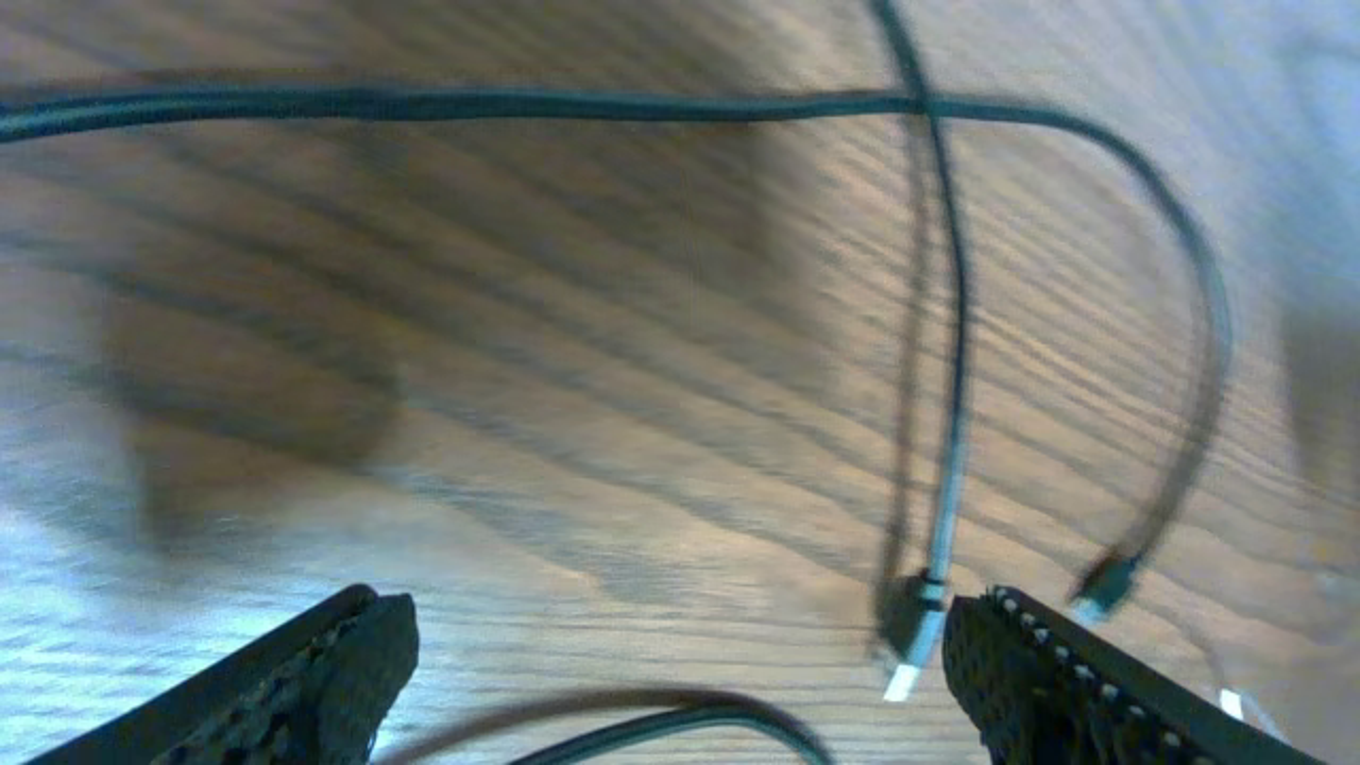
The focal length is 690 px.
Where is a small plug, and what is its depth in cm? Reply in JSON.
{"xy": [914, 602], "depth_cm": 19.5}
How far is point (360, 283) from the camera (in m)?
0.117
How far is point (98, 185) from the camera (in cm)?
9.8
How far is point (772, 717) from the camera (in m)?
0.173
